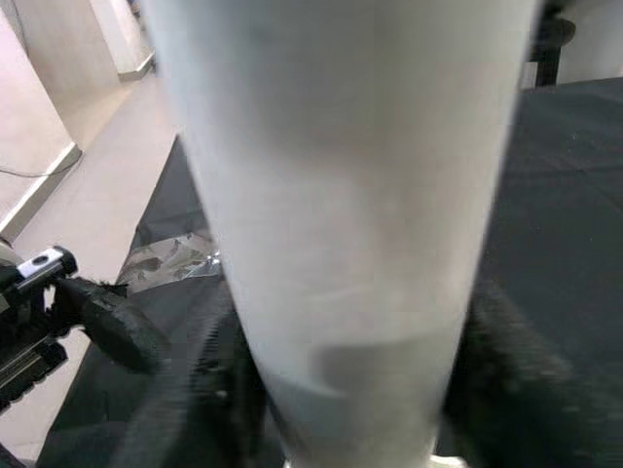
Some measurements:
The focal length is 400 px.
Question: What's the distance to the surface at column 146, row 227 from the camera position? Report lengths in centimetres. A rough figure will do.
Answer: Roughly 39 cm from the viewpoint.

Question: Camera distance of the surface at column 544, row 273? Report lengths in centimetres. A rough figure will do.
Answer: The camera is 28 cm from the surface at column 544, row 273.

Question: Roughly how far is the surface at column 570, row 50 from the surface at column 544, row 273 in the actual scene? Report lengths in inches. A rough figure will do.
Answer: Close to 32 in.

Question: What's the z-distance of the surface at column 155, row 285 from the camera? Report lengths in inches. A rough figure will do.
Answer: Depth: 13 in.

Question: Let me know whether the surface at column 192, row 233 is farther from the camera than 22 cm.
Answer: Yep.

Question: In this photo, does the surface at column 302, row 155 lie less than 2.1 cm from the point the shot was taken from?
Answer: Nope.

